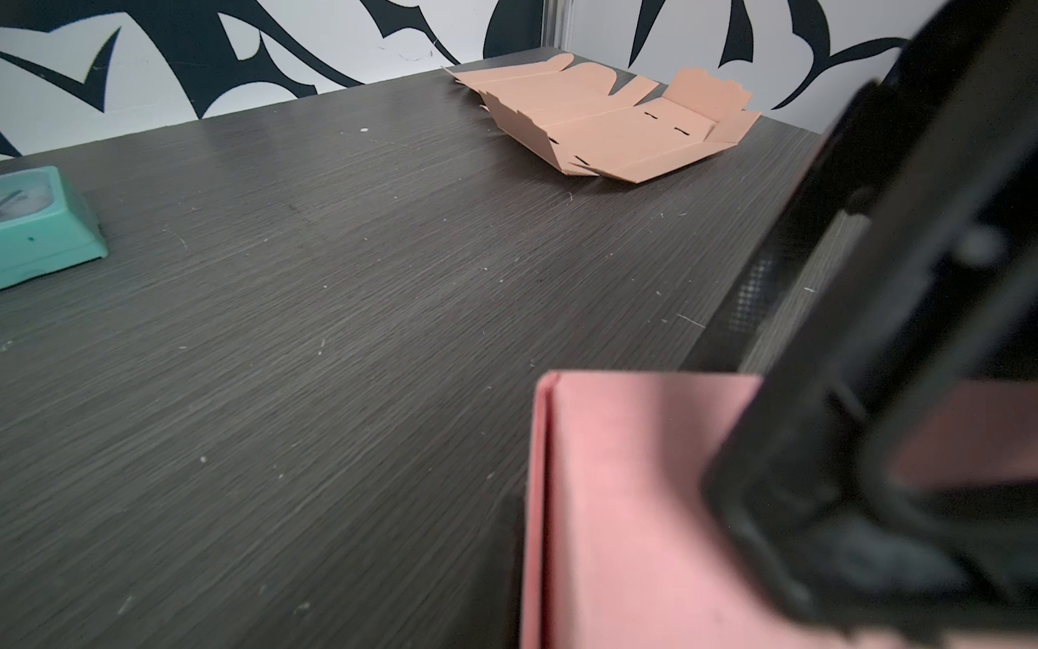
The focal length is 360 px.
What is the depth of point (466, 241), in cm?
24.4
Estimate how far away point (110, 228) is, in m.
0.23
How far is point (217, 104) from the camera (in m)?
0.37
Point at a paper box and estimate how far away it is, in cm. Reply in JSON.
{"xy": [553, 106], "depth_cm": 41.0}
